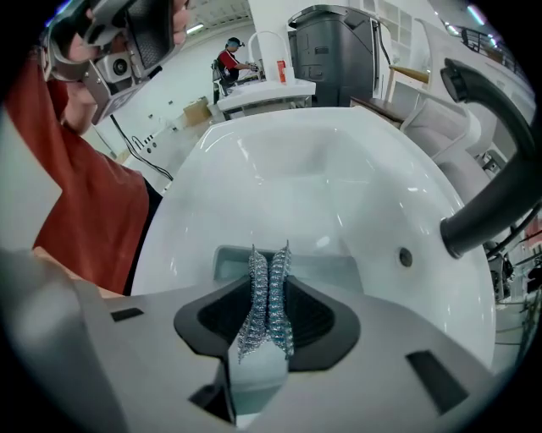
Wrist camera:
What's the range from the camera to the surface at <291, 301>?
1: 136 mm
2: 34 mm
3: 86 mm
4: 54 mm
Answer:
3
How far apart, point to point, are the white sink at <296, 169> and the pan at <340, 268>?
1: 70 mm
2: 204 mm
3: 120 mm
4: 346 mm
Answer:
2
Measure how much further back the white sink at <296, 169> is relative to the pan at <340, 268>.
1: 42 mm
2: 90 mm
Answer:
2
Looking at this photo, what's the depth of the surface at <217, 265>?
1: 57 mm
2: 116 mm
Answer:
2
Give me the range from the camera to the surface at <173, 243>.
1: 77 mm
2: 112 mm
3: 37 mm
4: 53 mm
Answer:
2
